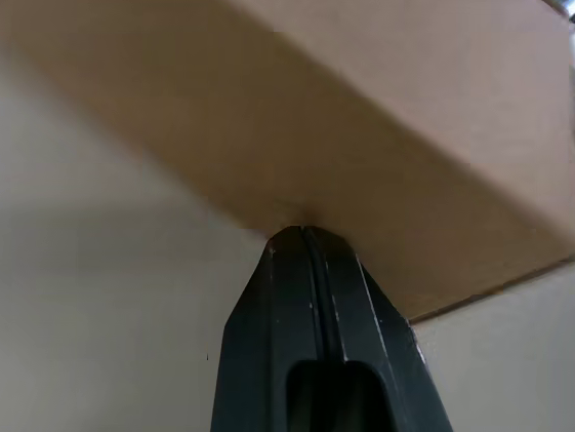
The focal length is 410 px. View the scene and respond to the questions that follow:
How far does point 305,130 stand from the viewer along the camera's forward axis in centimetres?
7.3

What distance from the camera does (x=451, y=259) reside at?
0.082 m

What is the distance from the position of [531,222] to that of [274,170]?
0.048m

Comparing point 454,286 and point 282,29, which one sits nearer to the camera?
point 282,29

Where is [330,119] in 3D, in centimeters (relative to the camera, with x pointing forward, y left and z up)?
(6.9, -0.7, 1.6)

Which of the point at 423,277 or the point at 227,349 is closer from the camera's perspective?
the point at 227,349

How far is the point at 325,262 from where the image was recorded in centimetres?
7.1

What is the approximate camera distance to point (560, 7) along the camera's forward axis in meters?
0.167

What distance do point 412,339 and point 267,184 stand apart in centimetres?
4.4

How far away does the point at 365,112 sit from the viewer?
0.066 m

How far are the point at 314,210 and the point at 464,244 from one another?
1.20 inches

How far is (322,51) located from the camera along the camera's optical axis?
2.56 inches

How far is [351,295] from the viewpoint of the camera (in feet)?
0.218

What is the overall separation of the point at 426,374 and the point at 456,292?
0.033 metres

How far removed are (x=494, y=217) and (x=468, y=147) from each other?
13 mm

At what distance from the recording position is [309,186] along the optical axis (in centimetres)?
8.3

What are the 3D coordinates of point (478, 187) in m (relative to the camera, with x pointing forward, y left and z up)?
(0.069, -0.032, 0.005)

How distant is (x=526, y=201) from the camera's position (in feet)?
0.233

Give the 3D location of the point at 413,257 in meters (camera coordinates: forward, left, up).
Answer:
(0.086, -0.026, -0.009)

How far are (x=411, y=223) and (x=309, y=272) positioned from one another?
2.4 centimetres
